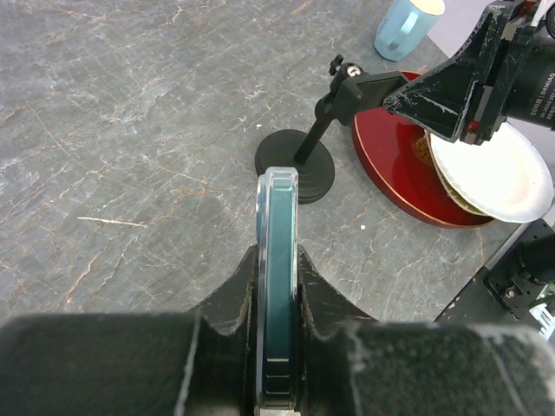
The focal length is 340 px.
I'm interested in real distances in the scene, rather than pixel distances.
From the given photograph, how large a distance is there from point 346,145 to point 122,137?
31.1 centimetres

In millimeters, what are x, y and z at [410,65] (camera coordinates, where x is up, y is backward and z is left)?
(282, -663, -252)

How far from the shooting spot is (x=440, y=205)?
1.648ft

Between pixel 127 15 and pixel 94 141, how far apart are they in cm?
22.8

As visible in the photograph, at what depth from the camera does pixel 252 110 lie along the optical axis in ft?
1.61

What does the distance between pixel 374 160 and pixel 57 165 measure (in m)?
0.41

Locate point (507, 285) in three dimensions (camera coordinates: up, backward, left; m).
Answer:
(-0.111, -0.487, -0.326)

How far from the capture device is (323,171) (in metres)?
0.47

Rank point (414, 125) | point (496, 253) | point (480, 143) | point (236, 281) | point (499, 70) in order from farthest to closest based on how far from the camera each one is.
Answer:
point (414, 125) > point (496, 253) > point (480, 143) > point (499, 70) > point (236, 281)

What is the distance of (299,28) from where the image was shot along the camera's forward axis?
1.981ft

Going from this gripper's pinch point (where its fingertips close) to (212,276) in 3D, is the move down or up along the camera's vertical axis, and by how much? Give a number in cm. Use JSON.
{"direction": "down", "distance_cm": 5.5}

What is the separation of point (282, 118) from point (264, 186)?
41.4 centimetres

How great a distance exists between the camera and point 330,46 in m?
0.61

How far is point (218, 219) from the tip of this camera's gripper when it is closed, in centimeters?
26.6

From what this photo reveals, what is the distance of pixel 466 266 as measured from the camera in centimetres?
49.1

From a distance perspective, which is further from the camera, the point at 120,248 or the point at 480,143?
the point at 120,248

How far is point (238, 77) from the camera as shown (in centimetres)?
51.0

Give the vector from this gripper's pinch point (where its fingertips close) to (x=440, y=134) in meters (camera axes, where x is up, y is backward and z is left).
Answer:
(0.084, -0.147, -0.140)

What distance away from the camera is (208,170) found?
16.87 inches

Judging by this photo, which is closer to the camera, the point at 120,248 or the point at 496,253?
the point at 120,248

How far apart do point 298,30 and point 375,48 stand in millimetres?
155

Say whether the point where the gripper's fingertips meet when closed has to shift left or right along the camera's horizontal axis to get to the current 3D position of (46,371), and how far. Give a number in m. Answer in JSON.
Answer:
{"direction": "left", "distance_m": 0.021}

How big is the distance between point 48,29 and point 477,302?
0.69 meters

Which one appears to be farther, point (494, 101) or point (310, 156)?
point (310, 156)

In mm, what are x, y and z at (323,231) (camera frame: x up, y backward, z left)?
(-29, -441, -52)

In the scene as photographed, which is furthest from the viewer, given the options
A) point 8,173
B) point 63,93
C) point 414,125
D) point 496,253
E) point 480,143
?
point 414,125

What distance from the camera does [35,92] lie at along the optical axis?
1.316 ft
